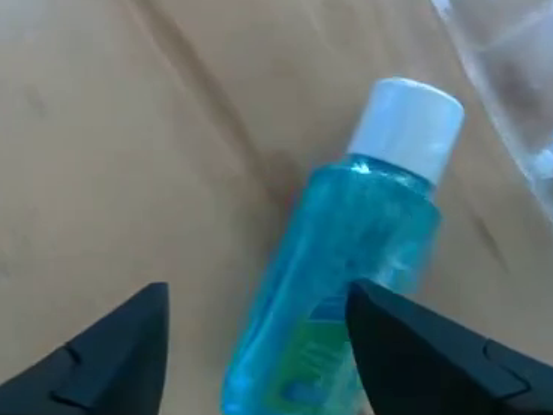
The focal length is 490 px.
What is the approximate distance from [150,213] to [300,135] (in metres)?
0.047

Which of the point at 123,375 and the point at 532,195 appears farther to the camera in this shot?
the point at 532,195

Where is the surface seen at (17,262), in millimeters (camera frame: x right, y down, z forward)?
(-72, 15, 128)

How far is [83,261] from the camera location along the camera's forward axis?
5.13 inches

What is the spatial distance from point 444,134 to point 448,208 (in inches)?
1.12

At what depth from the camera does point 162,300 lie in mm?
92

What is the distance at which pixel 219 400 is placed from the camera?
0.134 meters

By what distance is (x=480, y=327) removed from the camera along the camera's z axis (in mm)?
142

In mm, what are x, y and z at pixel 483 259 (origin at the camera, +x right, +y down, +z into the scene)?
(57, 15, 142)

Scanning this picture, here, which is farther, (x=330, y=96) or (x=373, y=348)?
(x=330, y=96)

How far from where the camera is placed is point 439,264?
14.1cm

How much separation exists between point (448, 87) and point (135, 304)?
0.342 ft

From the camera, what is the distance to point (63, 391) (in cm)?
5.6

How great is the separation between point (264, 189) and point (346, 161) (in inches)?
1.00

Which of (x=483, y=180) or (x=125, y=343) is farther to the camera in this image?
(x=483, y=180)

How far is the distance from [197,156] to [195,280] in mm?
34

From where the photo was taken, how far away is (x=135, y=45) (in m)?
0.133

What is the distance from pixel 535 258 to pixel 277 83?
87mm

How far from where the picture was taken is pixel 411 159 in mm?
118

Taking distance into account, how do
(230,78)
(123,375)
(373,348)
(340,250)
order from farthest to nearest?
(230,78)
(340,250)
(373,348)
(123,375)

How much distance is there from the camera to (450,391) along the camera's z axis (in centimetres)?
7.2

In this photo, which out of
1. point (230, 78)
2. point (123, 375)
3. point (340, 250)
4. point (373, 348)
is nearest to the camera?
point (123, 375)

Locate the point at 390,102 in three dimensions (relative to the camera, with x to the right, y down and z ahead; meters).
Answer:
(0.027, -0.025, 0.121)
